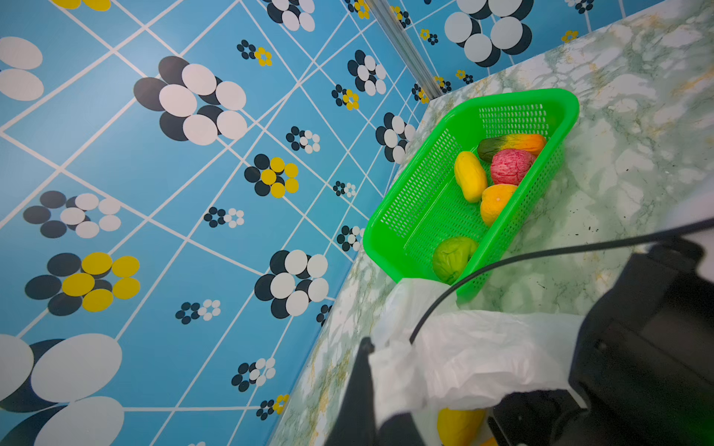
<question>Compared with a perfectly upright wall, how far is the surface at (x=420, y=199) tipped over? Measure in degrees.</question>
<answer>10</answer>
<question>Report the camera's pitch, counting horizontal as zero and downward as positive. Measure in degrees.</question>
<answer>30</answer>
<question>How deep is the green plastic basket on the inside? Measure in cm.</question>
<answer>9.2</answer>
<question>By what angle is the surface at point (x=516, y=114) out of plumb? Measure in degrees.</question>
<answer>13</answer>
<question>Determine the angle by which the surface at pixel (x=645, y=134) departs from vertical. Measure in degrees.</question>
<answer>90</answer>
